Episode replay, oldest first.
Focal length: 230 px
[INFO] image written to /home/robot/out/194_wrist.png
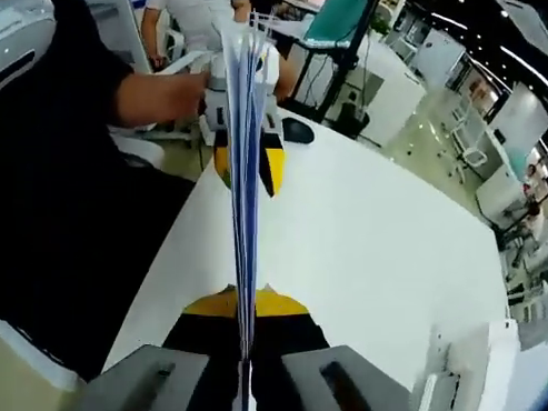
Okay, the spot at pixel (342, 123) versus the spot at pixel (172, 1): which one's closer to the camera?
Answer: The spot at pixel (172, 1)
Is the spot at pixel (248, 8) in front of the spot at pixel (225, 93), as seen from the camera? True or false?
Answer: False
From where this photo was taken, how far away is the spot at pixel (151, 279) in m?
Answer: 0.280 m
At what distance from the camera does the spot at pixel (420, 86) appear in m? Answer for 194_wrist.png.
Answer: 1.474 m
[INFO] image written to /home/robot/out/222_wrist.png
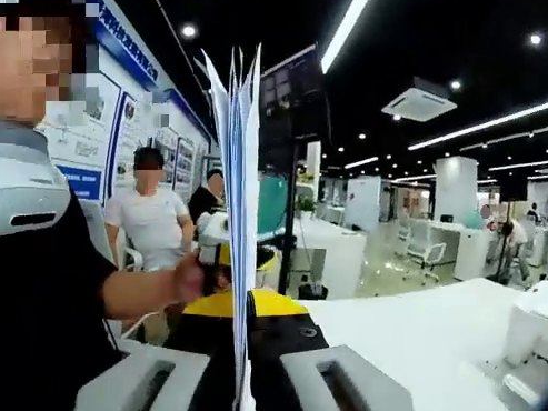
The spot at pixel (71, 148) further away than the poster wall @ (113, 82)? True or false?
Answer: False
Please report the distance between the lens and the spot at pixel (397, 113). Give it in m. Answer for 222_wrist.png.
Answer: 3.107 m
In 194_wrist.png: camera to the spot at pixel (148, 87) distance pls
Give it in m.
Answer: 0.305 m
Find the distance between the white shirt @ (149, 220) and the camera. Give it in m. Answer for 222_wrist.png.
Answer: 1.233 m
